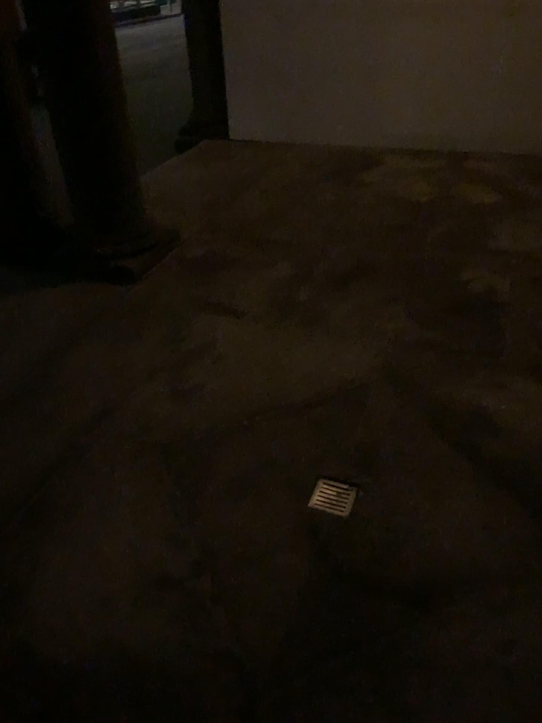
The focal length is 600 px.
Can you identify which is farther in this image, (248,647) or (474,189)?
(474,189)

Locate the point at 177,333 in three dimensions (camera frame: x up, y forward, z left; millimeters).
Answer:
(101, 2941, 453)

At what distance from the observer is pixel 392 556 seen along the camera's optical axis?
1.81 m

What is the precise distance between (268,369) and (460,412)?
830 mm

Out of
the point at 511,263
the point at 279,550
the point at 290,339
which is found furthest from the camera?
the point at 511,263

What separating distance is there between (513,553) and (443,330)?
1.28 meters

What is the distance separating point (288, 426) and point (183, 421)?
1.37 ft

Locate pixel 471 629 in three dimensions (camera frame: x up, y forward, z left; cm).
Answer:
(-74, 160, -54)

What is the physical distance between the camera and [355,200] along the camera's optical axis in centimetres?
435

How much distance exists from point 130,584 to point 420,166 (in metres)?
4.27

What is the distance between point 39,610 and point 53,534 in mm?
276

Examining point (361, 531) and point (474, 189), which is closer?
point (361, 531)

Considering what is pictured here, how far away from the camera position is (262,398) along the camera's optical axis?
2.49 metres

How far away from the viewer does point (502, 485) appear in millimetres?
2033

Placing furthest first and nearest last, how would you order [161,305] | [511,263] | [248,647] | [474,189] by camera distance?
[474,189] > [511,263] > [161,305] > [248,647]

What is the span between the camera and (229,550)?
6.08 feet

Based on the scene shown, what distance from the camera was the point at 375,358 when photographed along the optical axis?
2695mm

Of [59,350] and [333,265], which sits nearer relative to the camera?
[59,350]

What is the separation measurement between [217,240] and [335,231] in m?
0.78

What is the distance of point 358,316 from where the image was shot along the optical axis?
3.01 m

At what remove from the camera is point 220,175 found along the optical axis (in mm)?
4992

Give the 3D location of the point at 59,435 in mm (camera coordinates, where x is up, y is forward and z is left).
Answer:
(-319, 2346, 827)

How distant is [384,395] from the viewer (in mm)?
2471
